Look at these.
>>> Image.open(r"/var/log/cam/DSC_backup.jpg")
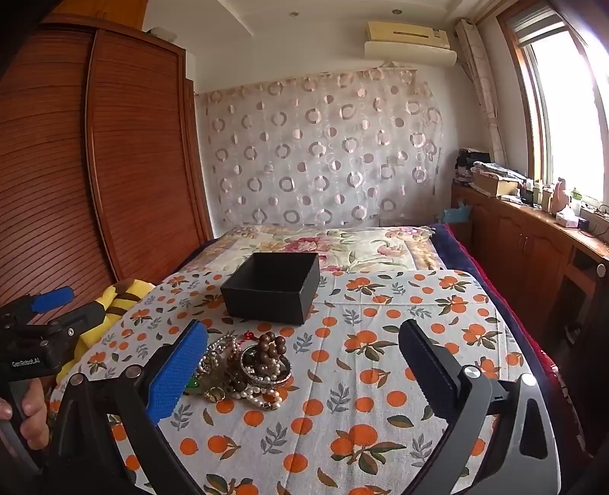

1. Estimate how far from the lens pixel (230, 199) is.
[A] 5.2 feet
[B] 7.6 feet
[B] 7.6 feet
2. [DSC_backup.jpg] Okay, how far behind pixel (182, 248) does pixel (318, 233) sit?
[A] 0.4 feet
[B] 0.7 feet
[B] 0.7 feet
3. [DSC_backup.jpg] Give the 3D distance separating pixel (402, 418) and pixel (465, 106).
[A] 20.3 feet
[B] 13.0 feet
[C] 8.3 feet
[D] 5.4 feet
[C] 8.3 feet
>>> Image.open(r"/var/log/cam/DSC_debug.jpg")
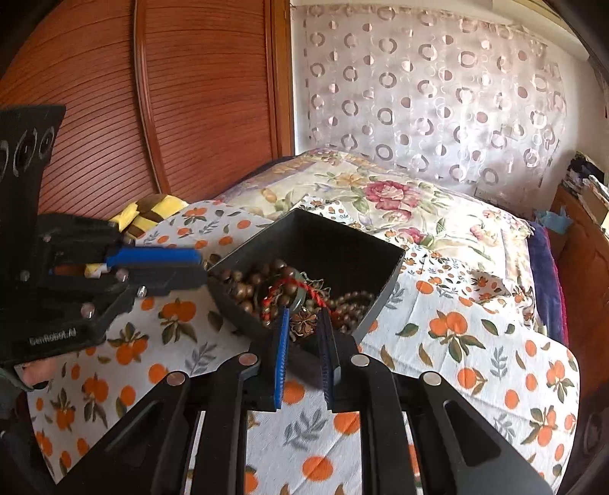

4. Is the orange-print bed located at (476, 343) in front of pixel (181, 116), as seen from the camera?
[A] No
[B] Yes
[B] Yes
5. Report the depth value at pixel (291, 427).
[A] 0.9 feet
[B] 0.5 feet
[B] 0.5 feet
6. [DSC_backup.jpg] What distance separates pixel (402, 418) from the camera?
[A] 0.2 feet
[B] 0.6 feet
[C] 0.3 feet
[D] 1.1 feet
[B] 0.6 feet
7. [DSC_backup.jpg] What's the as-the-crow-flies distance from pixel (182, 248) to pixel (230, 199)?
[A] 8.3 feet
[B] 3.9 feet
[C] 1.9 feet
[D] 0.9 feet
[B] 3.9 feet
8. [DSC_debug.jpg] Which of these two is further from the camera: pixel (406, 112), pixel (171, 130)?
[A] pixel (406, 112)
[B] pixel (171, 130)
[A] pixel (406, 112)
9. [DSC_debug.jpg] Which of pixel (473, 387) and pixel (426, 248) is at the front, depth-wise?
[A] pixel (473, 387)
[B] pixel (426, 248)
[A] pixel (473, 387)
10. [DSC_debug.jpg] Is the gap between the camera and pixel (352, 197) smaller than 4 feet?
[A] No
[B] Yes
[B] Yes
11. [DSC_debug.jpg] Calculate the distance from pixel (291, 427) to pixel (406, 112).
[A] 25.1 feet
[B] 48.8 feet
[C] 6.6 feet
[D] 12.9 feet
[C] 6.6 feet
